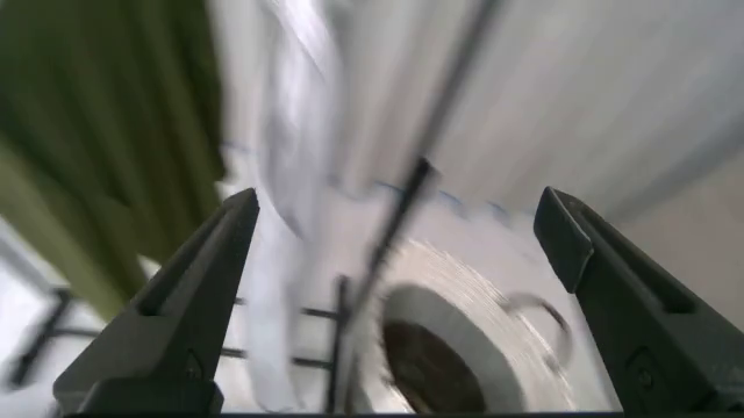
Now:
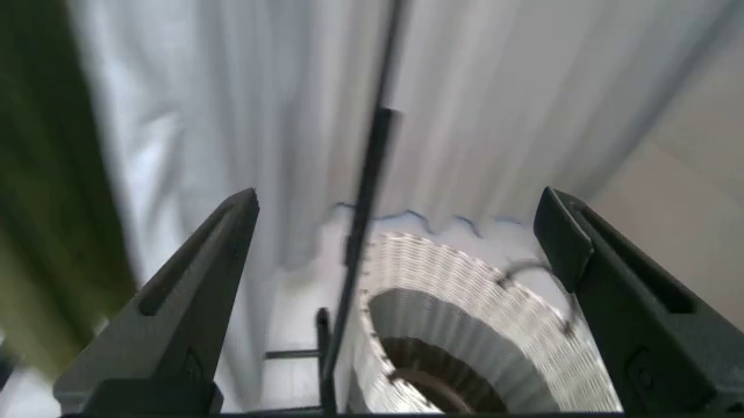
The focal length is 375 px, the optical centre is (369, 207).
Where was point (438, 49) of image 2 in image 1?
[506, 49]
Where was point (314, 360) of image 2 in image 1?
[329, 321]
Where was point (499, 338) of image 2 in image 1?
[496, 351]
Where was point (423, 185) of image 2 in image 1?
[464, 173]
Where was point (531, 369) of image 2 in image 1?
[519, 389]
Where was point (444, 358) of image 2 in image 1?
[447, 351]
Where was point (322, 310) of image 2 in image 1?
[343, 278]
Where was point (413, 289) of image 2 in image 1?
[429, 291]
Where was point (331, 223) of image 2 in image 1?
[369, 194]
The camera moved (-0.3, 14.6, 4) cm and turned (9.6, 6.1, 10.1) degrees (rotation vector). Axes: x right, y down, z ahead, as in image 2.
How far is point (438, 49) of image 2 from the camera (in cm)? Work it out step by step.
In image 1: (506, 49)
Lens distortion: small
With the camera's turn undone = (506, 49) rotated by (-9.6, -6.1, -10.1) degrees = (434, 106)
Disparity in y = 106 - 49 = 57 px
Pixels from centre = 106 - 207 = -101 px
Depth = (focal length * move down - pixels from centre * move ahead) / disparity = (375 * 14.6 - (-101) * 4) / 57 = (5475 - (-404)) / 57 = 5879 / 57 = 103.1 cm
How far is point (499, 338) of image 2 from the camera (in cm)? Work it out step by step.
In image 1: (496, 351)
Lens distortion: small
With the camera's turn undone = (496, 351) rotated by (-9.6, -6.1, -10.1) degrees = (490, 399)
Disparity in y = 399 - 338 = 61 px
Pixels from centre = 399 - 207 = 192 px
Depth = (focal length * move down - pixels from centre * move ahead) / disparity = (375 * 14.6 - 192 * 4) / 61 = (5475 - 768) / 61 = 4707 / 61 = 77.2 cm
